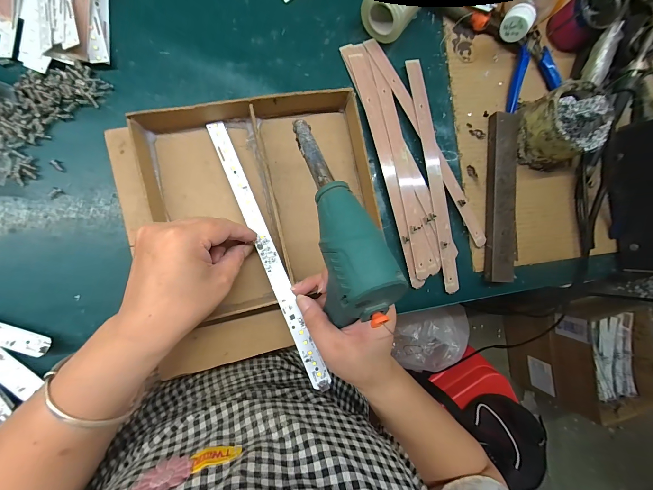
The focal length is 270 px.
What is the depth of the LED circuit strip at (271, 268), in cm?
27.1
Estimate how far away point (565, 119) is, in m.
0.290
